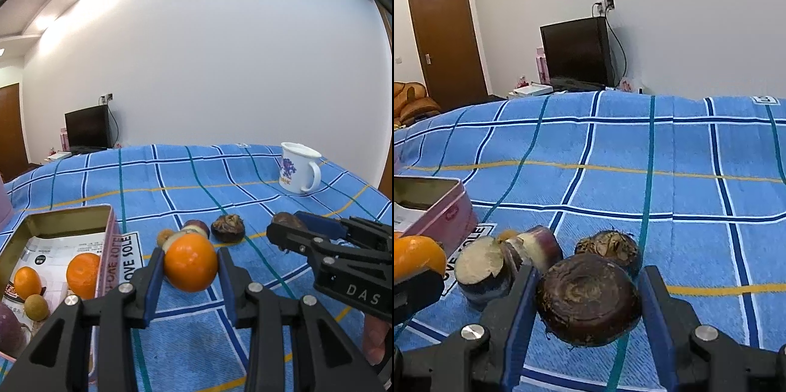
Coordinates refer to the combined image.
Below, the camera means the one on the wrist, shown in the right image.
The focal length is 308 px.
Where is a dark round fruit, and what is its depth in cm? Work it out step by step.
Location: (589, 299)
Edges: (542, 320), (632, 281)
Apparent span = sqrt((632 - 542)**2 + (320 - 281)**2) = 98 px
Physical span ~ 3.7 cm
Depth = focal length * physical span / apparent span = 308 * 3.7 / 98 = 11.6 cm
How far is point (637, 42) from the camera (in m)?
1.608
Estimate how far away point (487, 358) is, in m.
0.071
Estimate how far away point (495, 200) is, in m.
0.329
